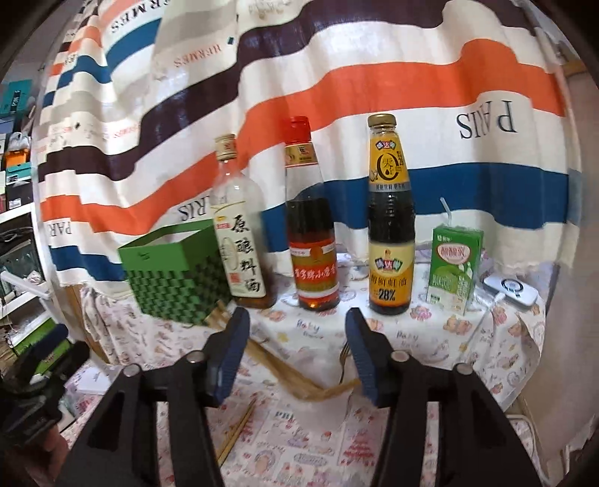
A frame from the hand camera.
the red-capped bottle seen at (313, 240) real width - 2.2 inches
the red-capped bottle seen at (313, 240) camera depth - 10.9 inches
the printed cloth seen at (431, 345) vs the striped cloth curtain seen at (374, 75) nearer - the striped cloth curtain
farther one between the green checkered box seen at (176, 277) and the yellow-labelled dark bottle seen at (391, 225) - the green checkered box
Euclidean the yellow-labelled dark bottle seen at (391, 225)–the green drink carton seen at (453, 270) - 4.2 inches
